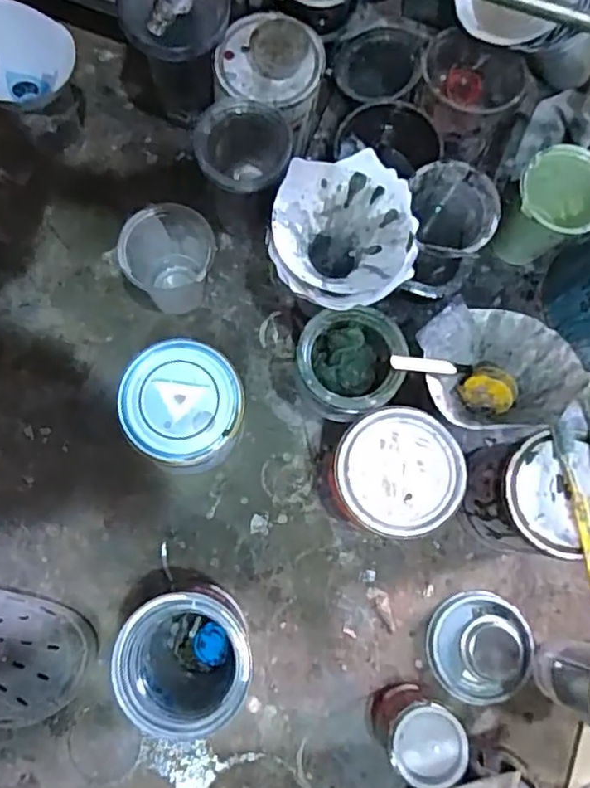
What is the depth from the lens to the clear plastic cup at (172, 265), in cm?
63.4
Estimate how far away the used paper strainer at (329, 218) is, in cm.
55.9
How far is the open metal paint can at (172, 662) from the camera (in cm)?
54.8
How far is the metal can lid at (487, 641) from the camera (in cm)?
60.8
